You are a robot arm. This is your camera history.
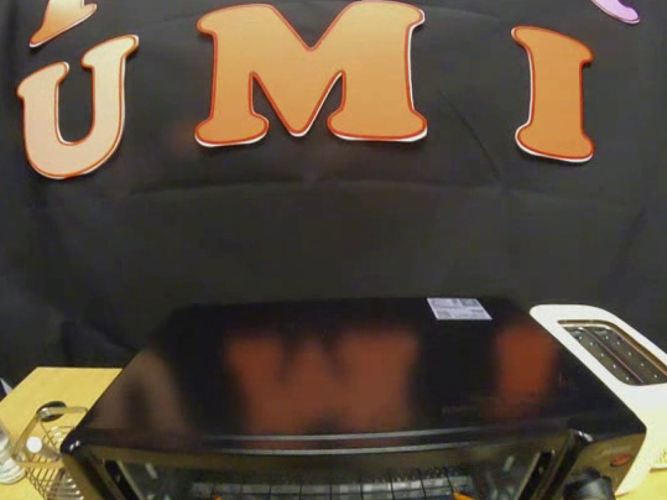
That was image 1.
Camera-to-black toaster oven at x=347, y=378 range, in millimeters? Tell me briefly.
The black toaster oven at x=347, y=378 sits about 211 mm away.
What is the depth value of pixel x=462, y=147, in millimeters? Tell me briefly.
It's roughly 610 mm from the lens.
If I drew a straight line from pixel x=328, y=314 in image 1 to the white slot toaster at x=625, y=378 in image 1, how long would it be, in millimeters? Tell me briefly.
It comes to 271 mm.
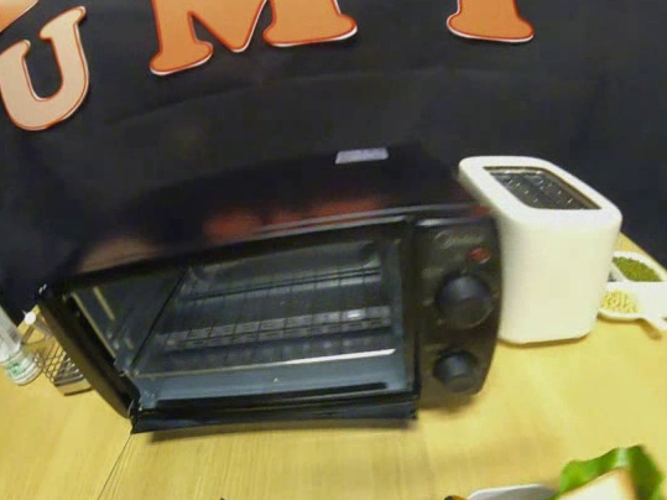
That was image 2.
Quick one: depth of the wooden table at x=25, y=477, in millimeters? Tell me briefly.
I'd estimate 264 mm.
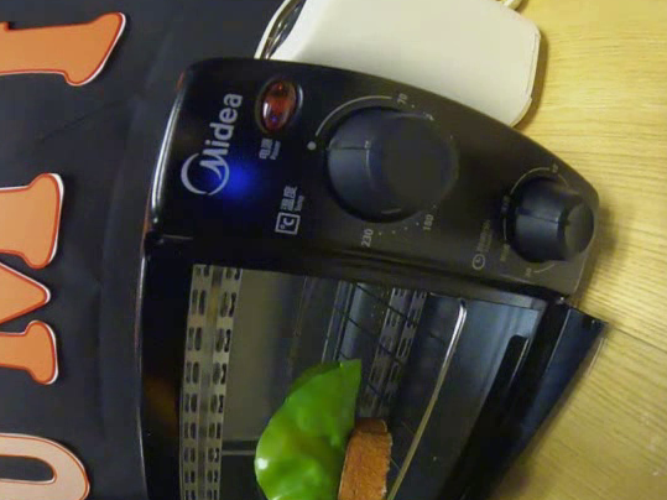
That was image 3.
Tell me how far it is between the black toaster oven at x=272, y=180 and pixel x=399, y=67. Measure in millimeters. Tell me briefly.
Around 142 mm.
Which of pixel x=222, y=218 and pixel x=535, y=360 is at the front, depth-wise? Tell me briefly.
Pixel x=222, y=218, by the look of it.
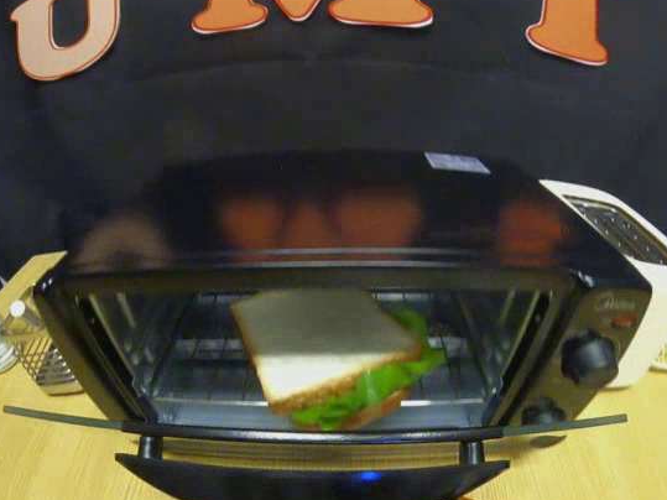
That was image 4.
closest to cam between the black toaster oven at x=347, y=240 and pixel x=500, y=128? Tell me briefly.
That's the black toaster oven at x=347, y=240.
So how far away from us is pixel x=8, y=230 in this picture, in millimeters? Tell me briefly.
The depth is 721 mm.
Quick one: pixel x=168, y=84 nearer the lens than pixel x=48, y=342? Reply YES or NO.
NO
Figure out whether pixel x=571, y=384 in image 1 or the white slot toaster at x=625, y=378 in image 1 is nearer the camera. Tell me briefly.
pixel x=571, y=384 in image 1
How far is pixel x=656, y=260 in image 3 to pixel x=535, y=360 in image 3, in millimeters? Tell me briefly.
Estimated: 81 mm.
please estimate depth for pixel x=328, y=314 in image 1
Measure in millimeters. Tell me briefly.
It's roughly 301 mm from the lens.
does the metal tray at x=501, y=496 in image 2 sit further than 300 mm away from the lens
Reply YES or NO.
NO
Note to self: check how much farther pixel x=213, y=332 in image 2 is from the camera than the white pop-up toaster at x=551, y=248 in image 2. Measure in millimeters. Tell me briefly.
It's 64 mm farther away.
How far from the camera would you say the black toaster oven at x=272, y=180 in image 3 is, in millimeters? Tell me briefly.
Its depth is about 101 mm.
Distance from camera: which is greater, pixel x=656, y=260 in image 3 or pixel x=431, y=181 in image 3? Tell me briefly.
Probably pixel x=656, y=260 in image 3.
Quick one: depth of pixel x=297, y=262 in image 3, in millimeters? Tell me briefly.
107 mm or so.
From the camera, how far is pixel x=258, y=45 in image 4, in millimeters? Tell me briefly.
545 mm or so.
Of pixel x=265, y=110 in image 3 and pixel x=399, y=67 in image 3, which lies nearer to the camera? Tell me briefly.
Pretty sure it's pixel x=265, y=110 in image 3.
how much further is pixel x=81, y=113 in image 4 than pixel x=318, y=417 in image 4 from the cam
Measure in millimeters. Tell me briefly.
About 404 mm.
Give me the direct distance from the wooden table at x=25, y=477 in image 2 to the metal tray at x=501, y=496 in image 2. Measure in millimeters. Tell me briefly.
approx 449 mm
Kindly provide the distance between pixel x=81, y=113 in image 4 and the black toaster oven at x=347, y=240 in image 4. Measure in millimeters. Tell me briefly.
Around 689 mm, point to point.
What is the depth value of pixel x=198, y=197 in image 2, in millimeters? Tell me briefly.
Looks like 347 mm.
